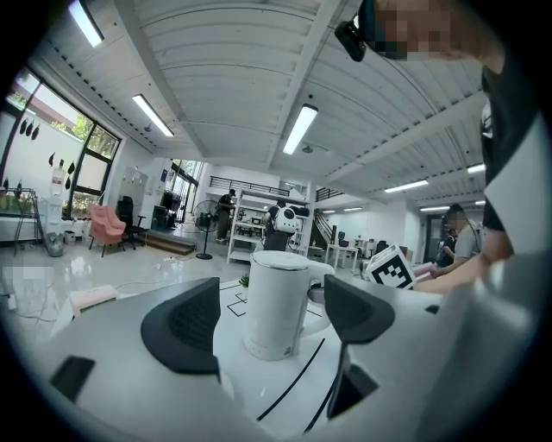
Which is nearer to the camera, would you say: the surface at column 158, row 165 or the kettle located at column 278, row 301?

The kettle located at column 278, row 301.

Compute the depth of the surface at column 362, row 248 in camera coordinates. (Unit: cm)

That's 434.3 cm.

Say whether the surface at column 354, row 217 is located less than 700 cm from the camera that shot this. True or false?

true

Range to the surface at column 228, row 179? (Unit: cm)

Approximately 480.2 cm.

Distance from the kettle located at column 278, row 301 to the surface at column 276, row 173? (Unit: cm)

About 381.6 cm.

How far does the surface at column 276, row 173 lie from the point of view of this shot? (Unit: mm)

Estimated at 3746 mm.

